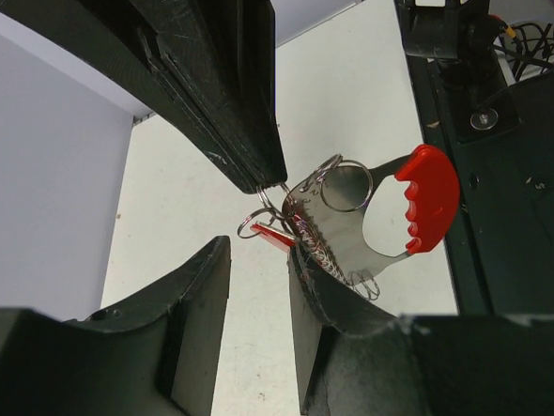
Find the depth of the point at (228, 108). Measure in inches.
5 inches

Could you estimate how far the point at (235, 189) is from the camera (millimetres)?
680 millimetres

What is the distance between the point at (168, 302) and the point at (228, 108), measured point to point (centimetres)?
8 centimetres

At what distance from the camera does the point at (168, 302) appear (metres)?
0.08 metres

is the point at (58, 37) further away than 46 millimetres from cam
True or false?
True

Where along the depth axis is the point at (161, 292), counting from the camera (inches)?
4 inches

